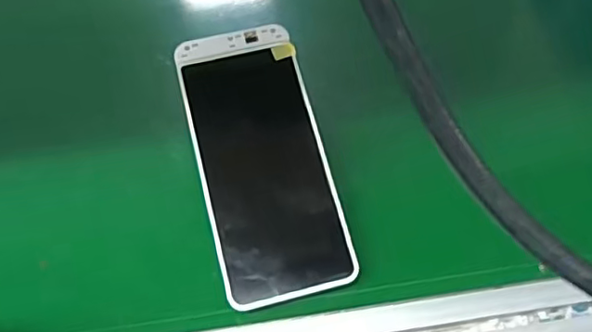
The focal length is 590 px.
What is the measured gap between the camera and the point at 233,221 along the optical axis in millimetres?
365

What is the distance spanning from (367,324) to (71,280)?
7.43 inches

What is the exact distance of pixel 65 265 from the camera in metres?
0.386

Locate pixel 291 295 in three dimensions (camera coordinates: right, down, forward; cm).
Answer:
(-0.3, 7.9, 35.7)

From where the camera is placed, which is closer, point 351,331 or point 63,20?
point 351,331

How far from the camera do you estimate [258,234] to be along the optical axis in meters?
0.364

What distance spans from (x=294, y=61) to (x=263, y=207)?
10.4 cm

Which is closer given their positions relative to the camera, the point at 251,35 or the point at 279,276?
the point at 279,276

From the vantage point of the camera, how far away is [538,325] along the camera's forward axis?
0.356m

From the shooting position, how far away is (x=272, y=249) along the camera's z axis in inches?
14.23

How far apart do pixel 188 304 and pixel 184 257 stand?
1.48 inches

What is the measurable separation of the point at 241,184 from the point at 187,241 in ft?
0.213

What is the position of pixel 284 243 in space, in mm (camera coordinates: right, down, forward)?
(-7, 48, 364)

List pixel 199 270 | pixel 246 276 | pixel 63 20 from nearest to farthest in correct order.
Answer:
1. pixel 246 276
2. pixel 199 270
3. pixel 63 20

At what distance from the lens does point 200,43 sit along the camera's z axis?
40.2 centimetres

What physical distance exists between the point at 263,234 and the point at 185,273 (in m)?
0.064

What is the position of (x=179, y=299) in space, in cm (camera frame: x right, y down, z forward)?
(-7.4, 8.4, 37.2)

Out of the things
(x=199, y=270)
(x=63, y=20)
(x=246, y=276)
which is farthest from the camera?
(x=63, y=20)

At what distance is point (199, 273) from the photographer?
388 mm

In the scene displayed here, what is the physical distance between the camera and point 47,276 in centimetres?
37.6

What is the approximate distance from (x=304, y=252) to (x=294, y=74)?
121 mm

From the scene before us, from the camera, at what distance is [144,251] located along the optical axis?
15.74 inches
